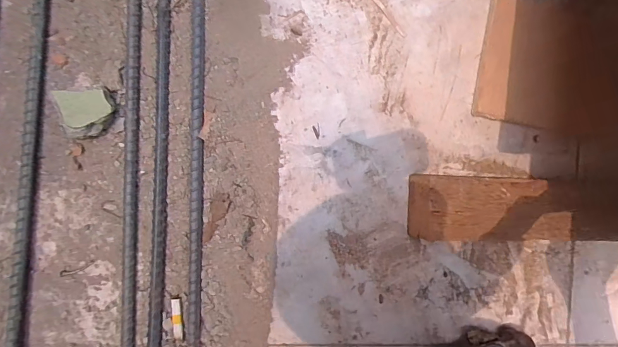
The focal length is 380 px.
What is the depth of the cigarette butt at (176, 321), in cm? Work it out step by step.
Edge pixels: (175, 298), (178, 339)
Physical span ≈ 4.1 cm
Span in the image = sqrt((178 - 175)^2 + (339 - 298)^2) = 41 px
Depth = focal length * physical span / span in the image = 380 * 4.1 / 41 = 38.0 cm
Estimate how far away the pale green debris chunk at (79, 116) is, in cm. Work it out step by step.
Edge pixels: (55, 105), (115, 105)
Physical span ≈ 5.5 cm
Span in the image = 115 - 55 = 60 px
Depth = focal length * physical span / span in the image = 380 * 5.5 / 60 = 34.8 cm
